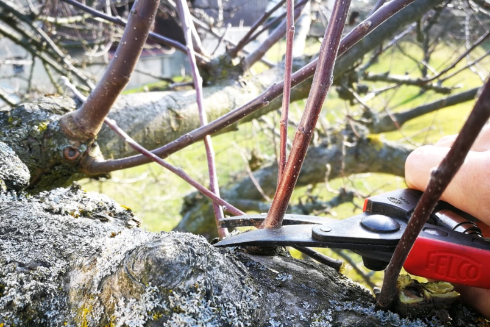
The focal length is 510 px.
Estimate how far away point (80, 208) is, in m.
0.274
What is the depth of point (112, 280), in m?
0.233
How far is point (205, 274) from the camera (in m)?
0.231
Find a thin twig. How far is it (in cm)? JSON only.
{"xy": [156, 158], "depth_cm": 31.8}
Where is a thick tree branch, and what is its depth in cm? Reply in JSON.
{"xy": [308, 175], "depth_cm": 63.6}
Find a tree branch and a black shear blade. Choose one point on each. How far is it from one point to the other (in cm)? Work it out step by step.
Tree branch: pixel (417, 111), depth: about 67.5 cm
Black shear blade: pixel (273, 237), depth: about 25.5 cm
Gap across the image: about 23.8 cm
Depth gap = 67.5 - 25.5 = 42.0 cm
Straight-line distance = sqrt(gap across the image^2 + depth gap^2) = sqrt(23.8^2 + 42.0^2) = 48.3 cm
